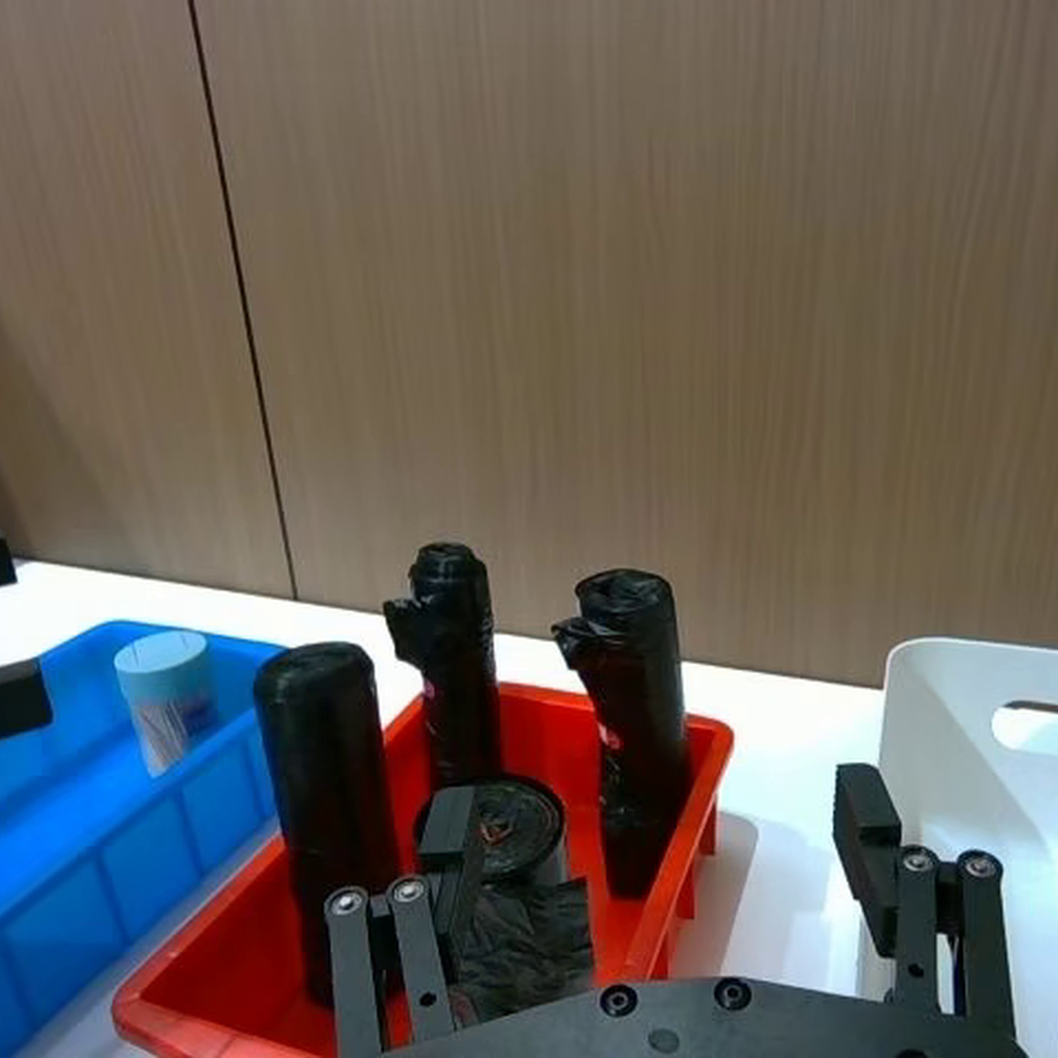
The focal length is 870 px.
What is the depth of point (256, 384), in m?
0.692
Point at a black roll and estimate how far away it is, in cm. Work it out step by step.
Location: (316, 693)
Edge pixels: (283, 830), (390, 812)
Span in pixels = √((390 - 283)² + (830 - 812)²) = 109 px
Physical span ≈ 4.1 cm
Depth = focal length × physical span / span in pixels = 870 × 4.1 / 109 = 32.7 cm
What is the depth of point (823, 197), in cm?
52.2
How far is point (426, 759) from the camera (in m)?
0.473
